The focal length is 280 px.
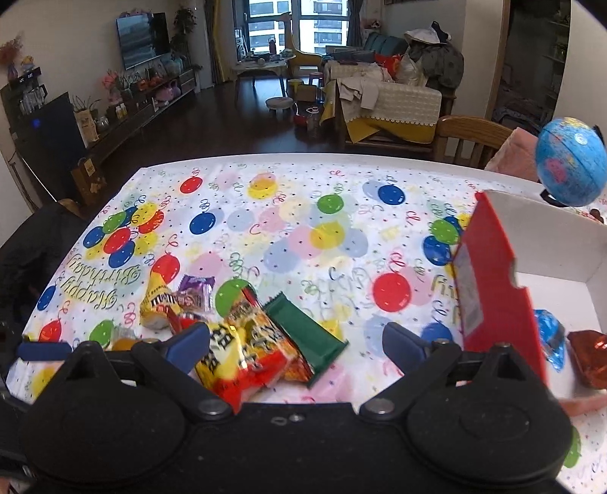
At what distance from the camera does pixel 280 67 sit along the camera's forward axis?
8.767ft

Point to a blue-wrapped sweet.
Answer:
(550, 334)

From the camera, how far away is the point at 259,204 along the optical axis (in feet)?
1.304

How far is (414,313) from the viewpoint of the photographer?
26.9 centimetres

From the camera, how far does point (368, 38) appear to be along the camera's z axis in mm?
3126

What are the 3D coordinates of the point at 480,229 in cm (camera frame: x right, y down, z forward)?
(18.0, -2.9, 23.6)

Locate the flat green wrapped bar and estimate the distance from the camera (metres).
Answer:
(307, 334), 0.248 metres

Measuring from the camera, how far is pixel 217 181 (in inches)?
17.49

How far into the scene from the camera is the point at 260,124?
248.4 centimetres

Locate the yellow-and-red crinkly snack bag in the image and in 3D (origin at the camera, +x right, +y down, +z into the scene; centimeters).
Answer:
(243, 350), at (-3.8, 6.3, 18.7)

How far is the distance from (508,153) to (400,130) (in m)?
1.233

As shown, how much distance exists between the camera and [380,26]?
2.999m

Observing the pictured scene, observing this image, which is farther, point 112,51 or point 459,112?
point 112,51

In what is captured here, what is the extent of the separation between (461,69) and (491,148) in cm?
125.3

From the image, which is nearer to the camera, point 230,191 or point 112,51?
point 230,191

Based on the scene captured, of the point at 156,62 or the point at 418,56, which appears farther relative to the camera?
the point at 156,62

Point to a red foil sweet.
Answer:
[592,357]

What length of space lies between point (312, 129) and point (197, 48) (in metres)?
2.956

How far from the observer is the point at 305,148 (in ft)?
6.865

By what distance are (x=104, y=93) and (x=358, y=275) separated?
3.236 metres

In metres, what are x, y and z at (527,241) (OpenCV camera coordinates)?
(0.277, -0.022, 0.258)
